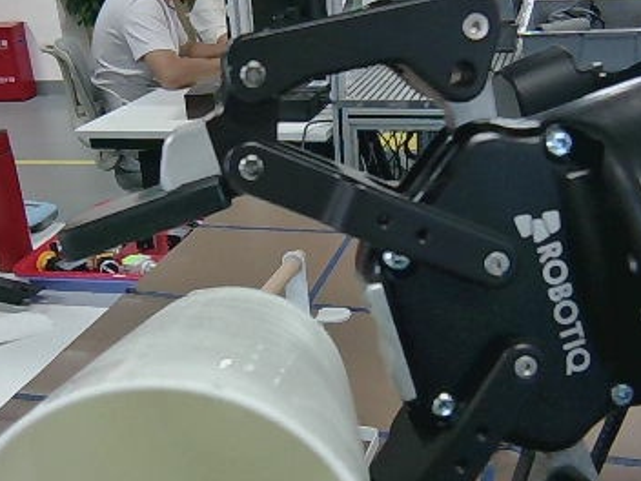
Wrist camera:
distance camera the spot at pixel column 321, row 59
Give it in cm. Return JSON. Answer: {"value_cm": 17.9}
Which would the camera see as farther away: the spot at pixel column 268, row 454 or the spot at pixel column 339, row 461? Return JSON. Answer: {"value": "spot at pixel column 268, row 454"}
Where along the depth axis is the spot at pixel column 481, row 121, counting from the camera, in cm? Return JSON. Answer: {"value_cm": 19.2}
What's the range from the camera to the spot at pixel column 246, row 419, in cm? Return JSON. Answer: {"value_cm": 20.7}
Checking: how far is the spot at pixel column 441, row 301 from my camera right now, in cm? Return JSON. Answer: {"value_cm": 19.3}
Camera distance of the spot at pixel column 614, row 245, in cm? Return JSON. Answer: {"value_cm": 18.4}
